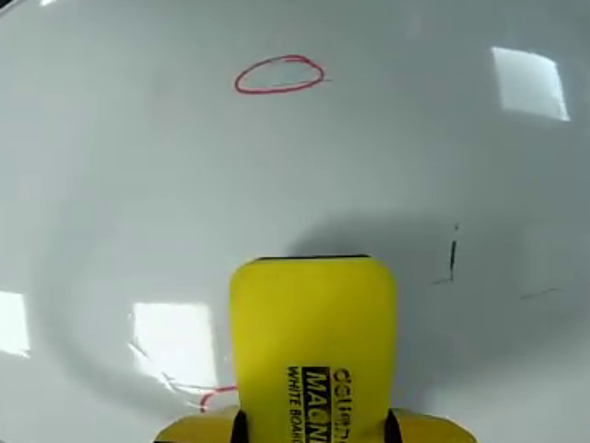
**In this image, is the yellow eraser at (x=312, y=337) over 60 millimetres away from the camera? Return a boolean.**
true

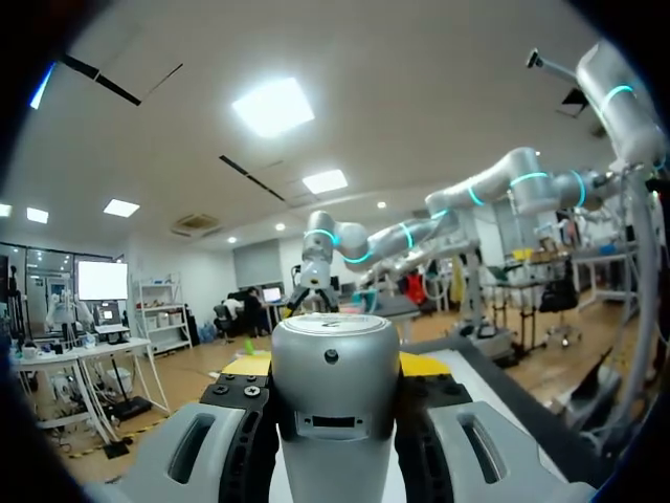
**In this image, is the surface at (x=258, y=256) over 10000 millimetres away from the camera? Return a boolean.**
false

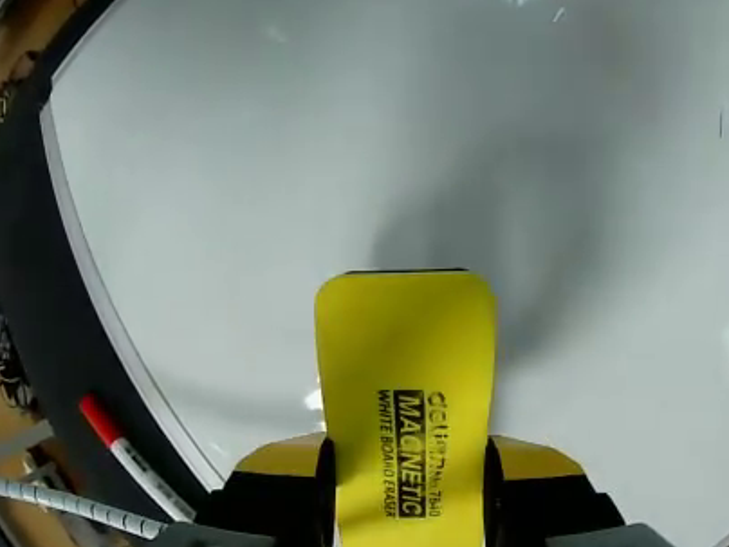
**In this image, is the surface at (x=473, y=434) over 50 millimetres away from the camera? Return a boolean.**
true

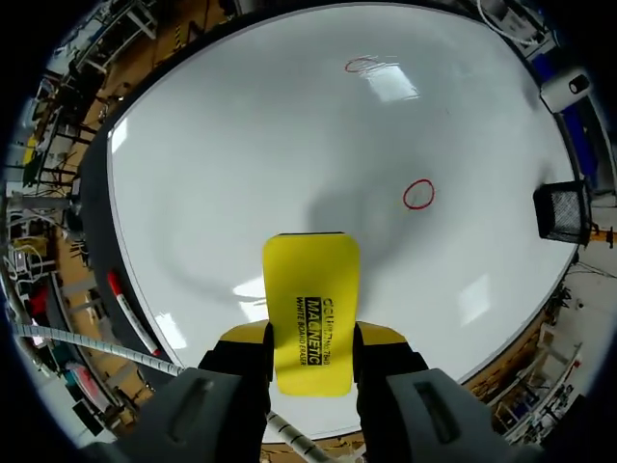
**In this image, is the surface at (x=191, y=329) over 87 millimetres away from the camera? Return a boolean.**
true

